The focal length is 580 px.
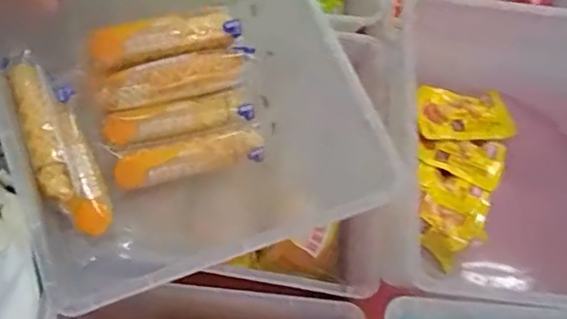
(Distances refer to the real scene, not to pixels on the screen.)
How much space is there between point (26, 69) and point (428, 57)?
458 millimetres

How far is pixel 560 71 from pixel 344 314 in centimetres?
36.7

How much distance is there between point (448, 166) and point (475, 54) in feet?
0.451

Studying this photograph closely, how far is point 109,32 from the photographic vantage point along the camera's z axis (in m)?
0.543

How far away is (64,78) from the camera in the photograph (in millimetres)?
550

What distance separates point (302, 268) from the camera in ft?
2.069

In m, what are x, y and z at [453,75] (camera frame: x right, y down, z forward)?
(0.192, -0.098, 0.732)

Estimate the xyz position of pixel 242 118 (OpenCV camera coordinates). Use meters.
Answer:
(-0.044, -0.042, 0.593)

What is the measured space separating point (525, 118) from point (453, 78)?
0.091 metres

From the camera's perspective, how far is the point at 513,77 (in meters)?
0.729

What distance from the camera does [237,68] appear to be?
0.579 metres

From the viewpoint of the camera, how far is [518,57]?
0.722m

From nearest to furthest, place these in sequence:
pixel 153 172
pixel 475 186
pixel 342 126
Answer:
pixel 153 172 < pixel 342 126 < pixel 475 186

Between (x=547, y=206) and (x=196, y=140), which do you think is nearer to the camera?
(x=196, y=140)

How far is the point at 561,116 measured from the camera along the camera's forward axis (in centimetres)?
72.6

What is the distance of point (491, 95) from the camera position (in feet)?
2.412

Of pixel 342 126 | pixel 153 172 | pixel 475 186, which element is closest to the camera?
pixel 153 172

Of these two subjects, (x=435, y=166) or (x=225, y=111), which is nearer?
(x=225, y=111)

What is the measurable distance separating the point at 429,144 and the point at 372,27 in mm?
148

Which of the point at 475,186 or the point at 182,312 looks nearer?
the point at 182,312

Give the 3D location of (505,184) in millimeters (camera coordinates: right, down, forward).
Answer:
(253, 29, 751)

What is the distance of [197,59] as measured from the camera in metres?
0.567

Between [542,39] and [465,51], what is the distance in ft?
0.247
